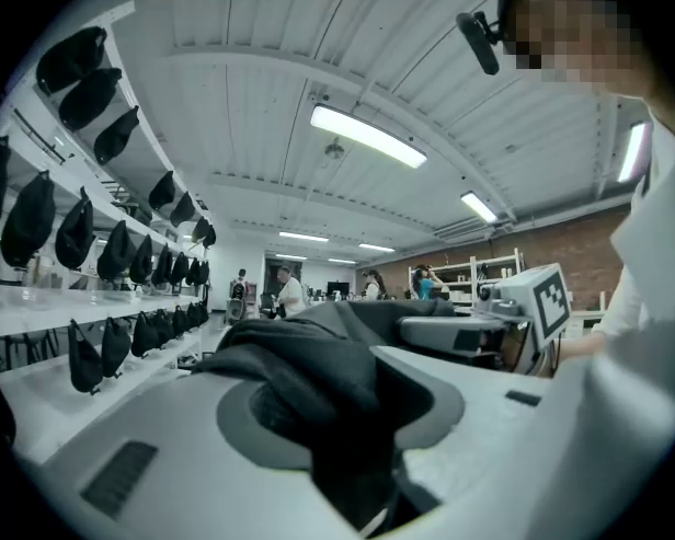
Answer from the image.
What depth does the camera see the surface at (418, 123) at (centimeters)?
about 112.3 centimeters
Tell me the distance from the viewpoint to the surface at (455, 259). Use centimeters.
about 376.6 centimeters
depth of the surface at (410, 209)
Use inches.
about 125.9 inches
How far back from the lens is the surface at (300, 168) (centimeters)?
about 217.3 centimeters
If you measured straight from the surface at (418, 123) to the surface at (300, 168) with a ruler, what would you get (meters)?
about 1.664 meters
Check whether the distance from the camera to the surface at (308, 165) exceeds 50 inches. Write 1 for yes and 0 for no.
1
